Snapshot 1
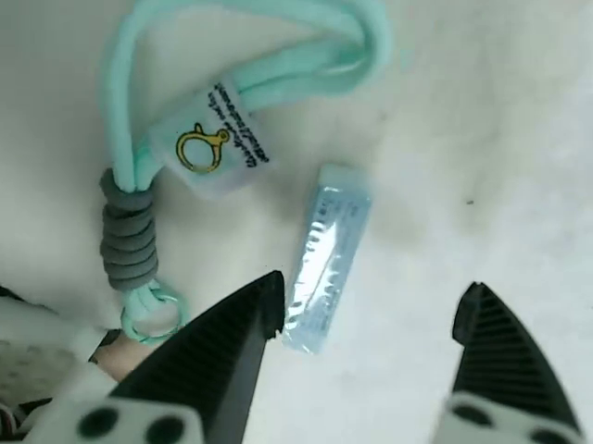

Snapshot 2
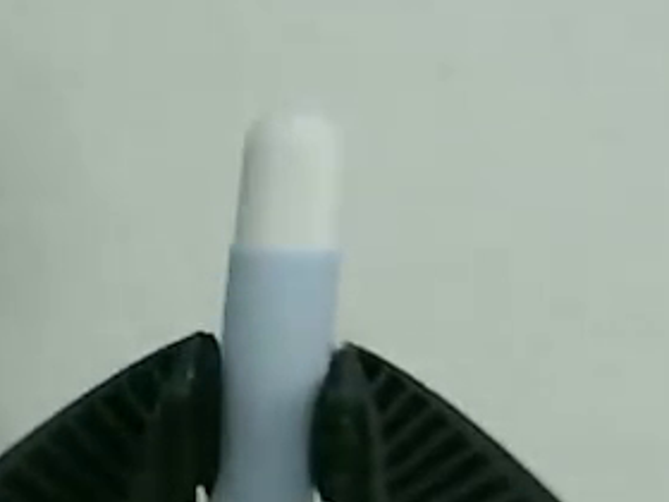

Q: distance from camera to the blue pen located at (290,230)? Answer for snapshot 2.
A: approximately 132 millimetres
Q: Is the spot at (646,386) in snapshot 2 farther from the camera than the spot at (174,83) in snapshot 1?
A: yes
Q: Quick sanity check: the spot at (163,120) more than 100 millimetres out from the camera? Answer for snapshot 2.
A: yes
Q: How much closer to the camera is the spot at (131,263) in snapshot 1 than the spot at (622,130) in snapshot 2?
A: 70 millimetres
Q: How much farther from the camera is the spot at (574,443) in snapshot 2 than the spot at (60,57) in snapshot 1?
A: 97 millimetres
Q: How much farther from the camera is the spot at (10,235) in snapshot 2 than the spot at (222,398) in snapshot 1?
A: 140 millimetres
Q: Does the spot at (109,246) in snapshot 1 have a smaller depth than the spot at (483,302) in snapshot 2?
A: yes
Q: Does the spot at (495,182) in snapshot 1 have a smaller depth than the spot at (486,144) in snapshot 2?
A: yes
